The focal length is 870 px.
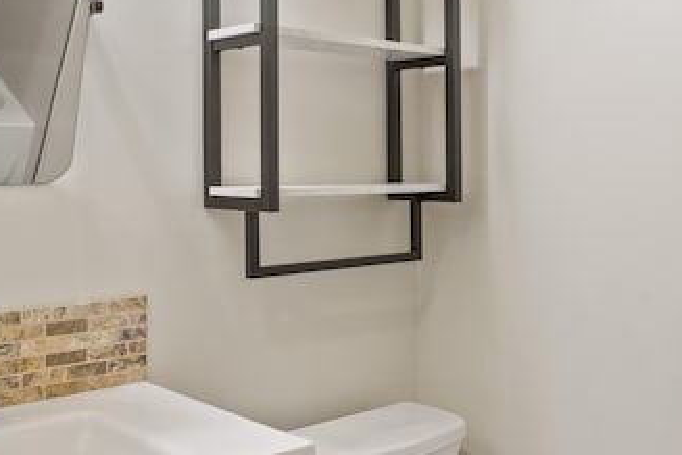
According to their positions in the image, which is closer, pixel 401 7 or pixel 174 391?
pixel 174 391

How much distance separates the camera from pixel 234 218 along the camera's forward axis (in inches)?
68.5

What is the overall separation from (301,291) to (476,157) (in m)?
0.49

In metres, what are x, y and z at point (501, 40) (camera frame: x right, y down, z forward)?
(0.35, -0.41, 1.89)

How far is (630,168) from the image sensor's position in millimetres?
1689

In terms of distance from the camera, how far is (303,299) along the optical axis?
1.89 metres

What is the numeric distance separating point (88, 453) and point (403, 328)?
0.91m

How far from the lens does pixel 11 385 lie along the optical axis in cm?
143

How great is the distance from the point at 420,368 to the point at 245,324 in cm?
54

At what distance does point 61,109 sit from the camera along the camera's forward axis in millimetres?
1456

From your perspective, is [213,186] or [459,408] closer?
[213,186]

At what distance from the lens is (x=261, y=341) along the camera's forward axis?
1.81 meters

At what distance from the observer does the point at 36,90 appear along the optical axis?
1427mm

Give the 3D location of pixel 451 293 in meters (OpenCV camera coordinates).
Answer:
(0.26, 0.15, 2.03)

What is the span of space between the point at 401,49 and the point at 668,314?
739 millimetres

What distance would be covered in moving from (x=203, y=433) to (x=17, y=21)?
715mm

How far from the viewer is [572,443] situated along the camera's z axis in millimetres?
1820

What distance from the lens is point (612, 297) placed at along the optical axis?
1.73 m

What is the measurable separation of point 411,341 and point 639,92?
80cm

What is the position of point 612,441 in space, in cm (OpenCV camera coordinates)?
(53, 42, 175)
